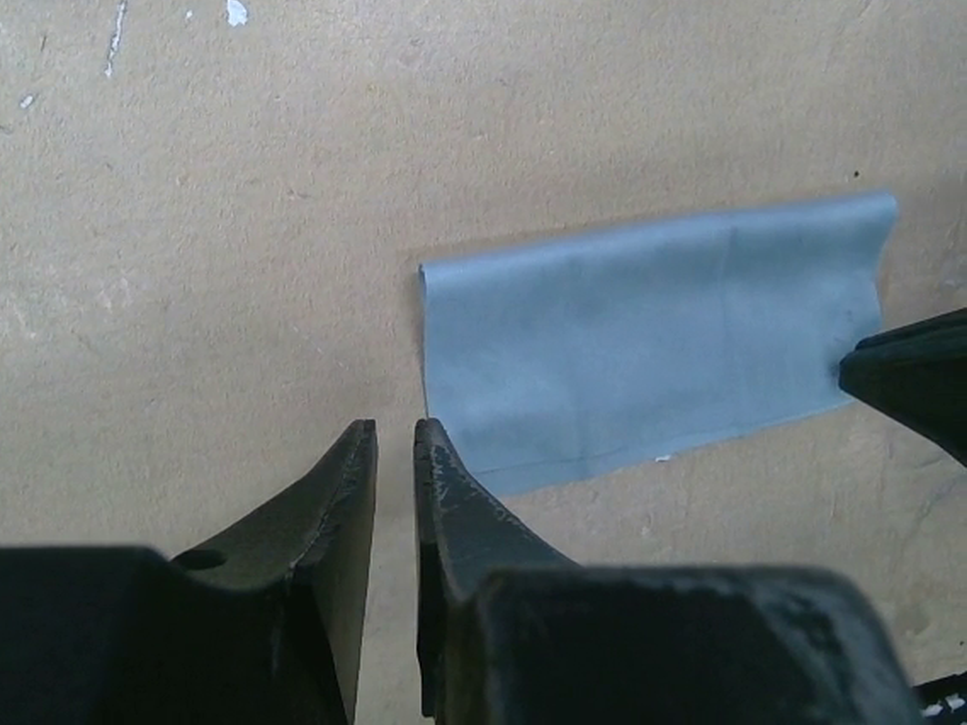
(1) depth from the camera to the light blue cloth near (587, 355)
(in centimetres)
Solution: 18.4
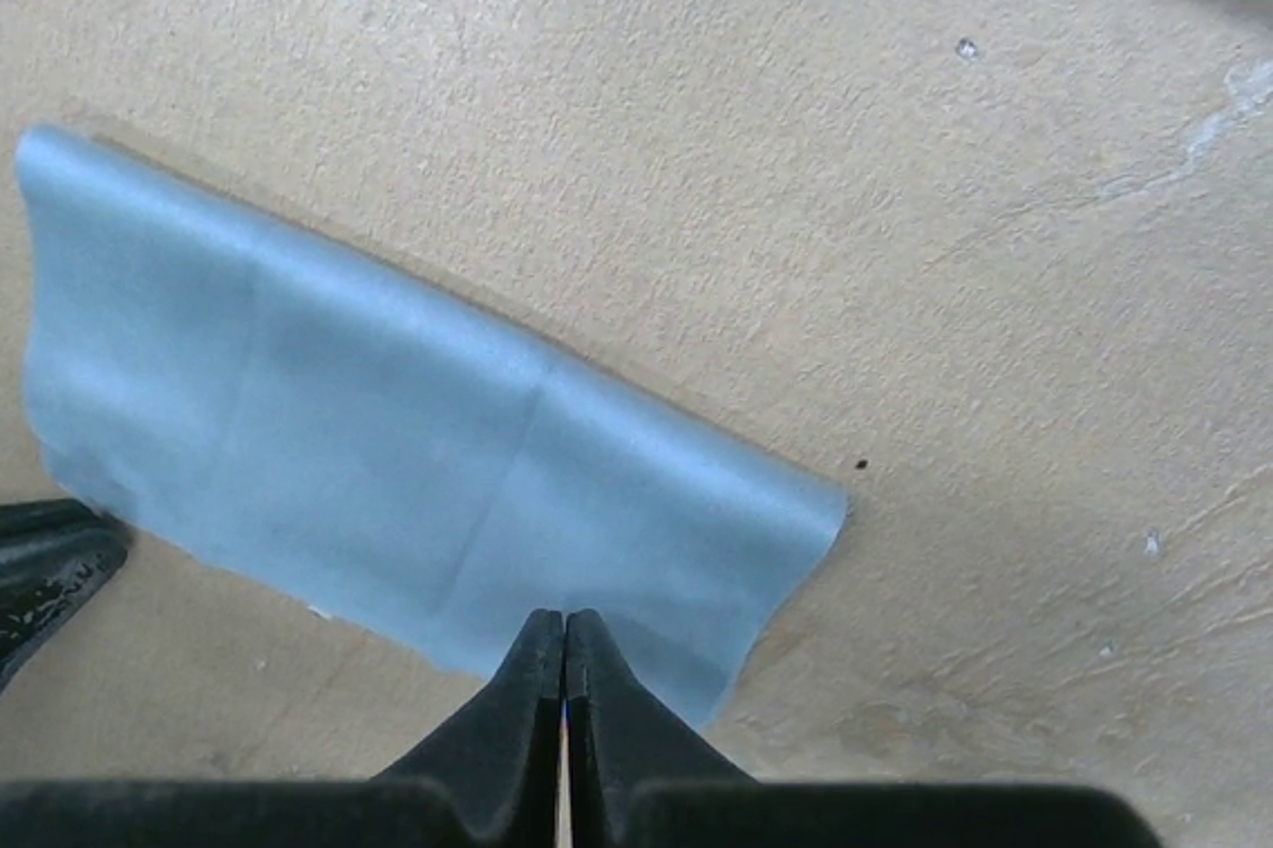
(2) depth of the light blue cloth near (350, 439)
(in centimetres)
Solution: 15.4
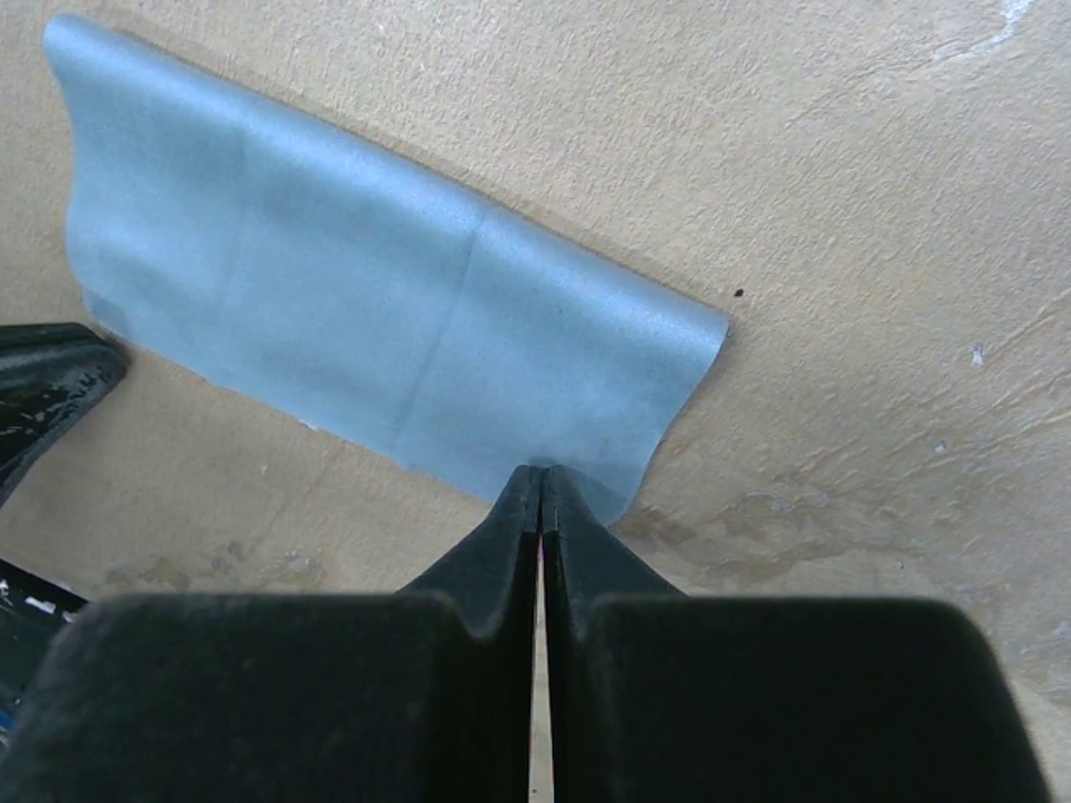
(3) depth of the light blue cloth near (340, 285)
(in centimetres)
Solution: 14.2
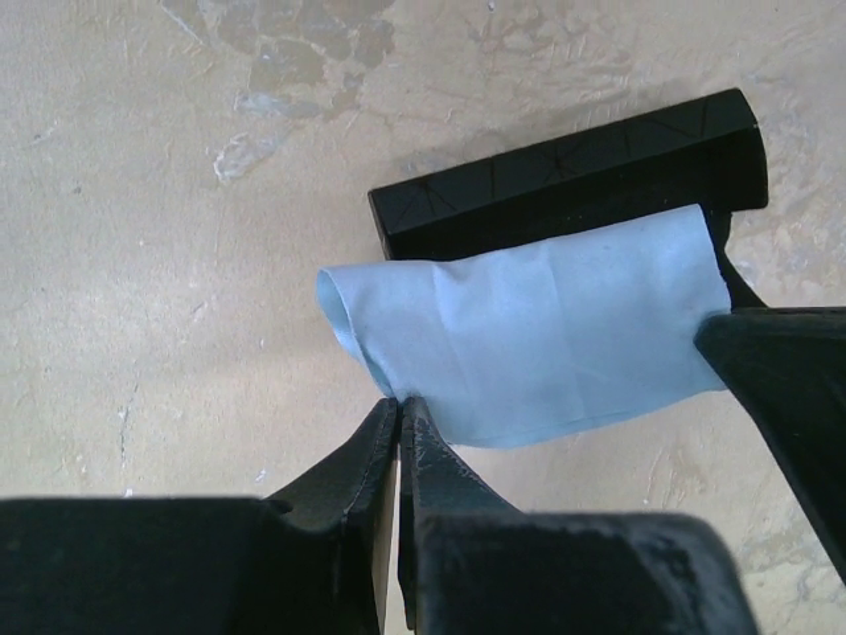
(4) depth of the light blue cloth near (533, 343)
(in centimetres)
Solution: 15.9
